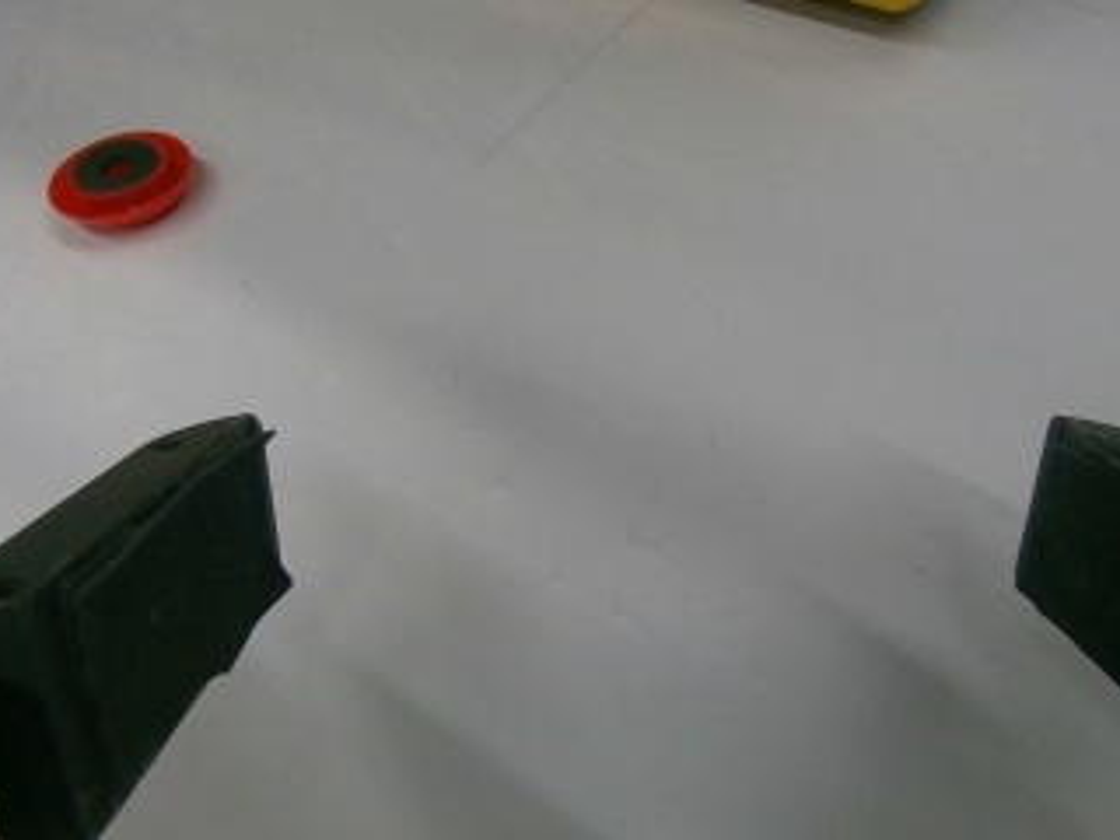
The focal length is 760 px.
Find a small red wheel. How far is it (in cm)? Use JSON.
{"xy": [117, 183], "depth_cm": 15.5}
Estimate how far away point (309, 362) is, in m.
0.138
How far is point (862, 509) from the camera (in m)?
0.119
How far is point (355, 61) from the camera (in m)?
0.191
